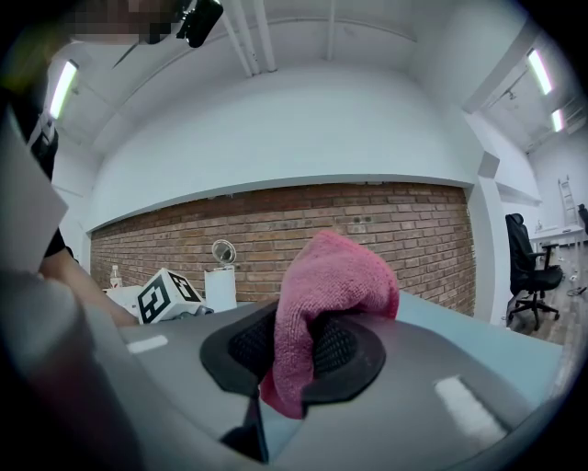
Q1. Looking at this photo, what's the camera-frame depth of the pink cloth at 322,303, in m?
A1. Around 0.079 metres.

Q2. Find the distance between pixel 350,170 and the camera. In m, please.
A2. Its depth is about 0.686 metres.

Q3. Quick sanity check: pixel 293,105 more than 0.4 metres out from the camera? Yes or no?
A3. yes

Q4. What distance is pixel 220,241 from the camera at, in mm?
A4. That's 627 millimetres.

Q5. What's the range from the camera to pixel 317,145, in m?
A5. 0.723 metres or so.

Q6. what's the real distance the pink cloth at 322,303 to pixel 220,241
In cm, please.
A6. ~67.0 centimetres

